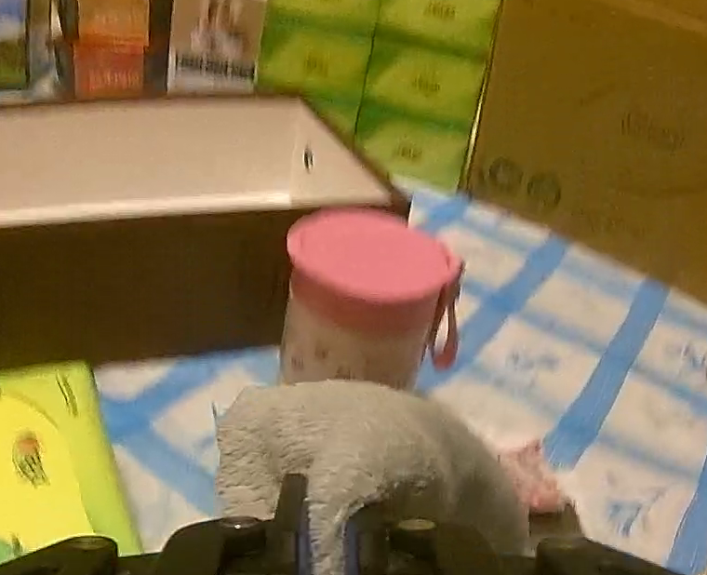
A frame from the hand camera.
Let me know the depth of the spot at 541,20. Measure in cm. Depth: 66.8 cm.
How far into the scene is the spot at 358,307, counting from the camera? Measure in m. Looks like 0.355 m.
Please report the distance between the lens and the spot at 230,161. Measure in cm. It's about 67.3 cm away.
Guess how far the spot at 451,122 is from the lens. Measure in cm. 77.9 cm, roughly.
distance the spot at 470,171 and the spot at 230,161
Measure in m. Somewhere around 0.283 m.
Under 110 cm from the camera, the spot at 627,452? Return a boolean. true
